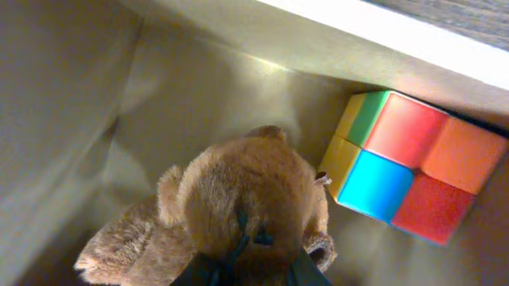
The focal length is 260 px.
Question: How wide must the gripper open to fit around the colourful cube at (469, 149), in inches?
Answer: about 0.9in

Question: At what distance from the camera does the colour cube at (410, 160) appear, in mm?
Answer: about 102mm

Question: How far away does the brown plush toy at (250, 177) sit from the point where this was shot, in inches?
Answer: about 3.1in

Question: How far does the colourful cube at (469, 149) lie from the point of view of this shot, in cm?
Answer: about 9.9cm

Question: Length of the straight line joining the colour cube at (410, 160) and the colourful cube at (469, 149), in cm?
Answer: about 2.2cm

